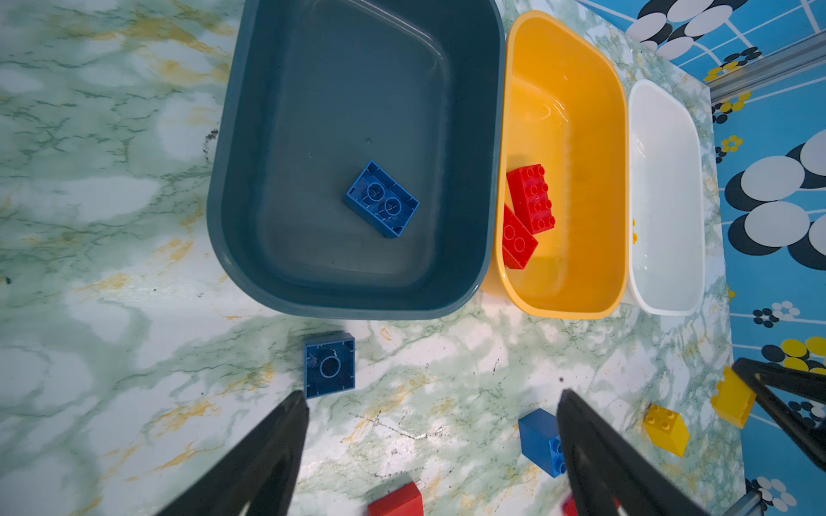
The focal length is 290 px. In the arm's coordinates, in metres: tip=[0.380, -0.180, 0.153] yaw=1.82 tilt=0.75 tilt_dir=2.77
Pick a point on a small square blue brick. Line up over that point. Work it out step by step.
Small square blue brick: pixel (331, 350)
Going straight down, the gripper lands at: (344, 339)
Offset right in the image ≈ -0.008 m
Offset up in the image ≈ -0.006 m
Image right, in the arm's axes = (cos(yaw), sin(yaw)) = (cos(1.82), sin(1.82)) = (-0.247, 0.969)
Image up, in the arm's axes = (-sin(yaw), cos(yaw)) = (-0.969, -0.247)
Move = offset right · image right + offset up · image up = -0.008 · (-0.247, 0.969) + (-0.006) · (-0.969, -0.247) = (0.008, -0.006) m
Target = tip + move = (0.380, -0.180) + (0.008, -0.006) = (0.388, -0.186) m
Length of the move = √(0.008² + (-0.006)²) = 0.010 m
Lined up before moving (within 0.02 m)? 0.010 < 0.02, so yes
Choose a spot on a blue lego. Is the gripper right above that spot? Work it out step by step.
Blue lego: pixel (377, 198)
Going straight down, the gripper lands at: (344, 339)
Offset right in the image ≈ 0.021 m
Offset up in the image ≈ 0.096 m
Image right, in the arm's axes = (cos(yaw), sin(yaw)) = (cos(1.82), sin(1.82)) = (-0.247, 0.969)
Image up, in the arm's axes = (-sin(yaw), cos(yaw)) = (-0.969, -0.247)
Move = offset right · image right + offset up · image up = 0.021 · (-0.247, 0.969) + 0.096 · (-0.969, -0.247) = (-0.098, -0.003) m
Target = tip + move = (0.380, -0.180) + (-0.098, -0.003) = (0.282, -0.183) m
Length of the move = √((-0.098)² + (-0.003)²) = 0.098 m
Lined up (within 0.02 m)? 0.098 ≥ 0.02, so no
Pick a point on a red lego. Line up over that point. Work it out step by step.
Red lego: pixel (526, 179)
Going straight down, the gripper lands at: (344, 339)
Offset right in the image ≈ 0.166 m
Offset up in the image ≈ 0.127 m
Image right, in the arm's axes = (cos(yaw), sin(yaw)) = (cos(1.82), sin(1.82)) = (-0.247, 0.969)
Image up, in the arm's axes = (-sin(yaw), cos(yaw)) = (-0.969, -0.247)
Move = offset right · image right + offset up · image up = 0.166 · (-0.247, 0.969) + 0.127 · (-0.969, -0.247) = (-0.164, 0.129) m
Target = tip + move = (0.380, -0.180) + (-0.164, 0.129) = (0.216, -0.051) m
Length of the move = √((-0.164)² + 0.129²) = 0.209 m
Lined up before moving (within 0.02 m)? 0.209 ≥ 0.02, so no
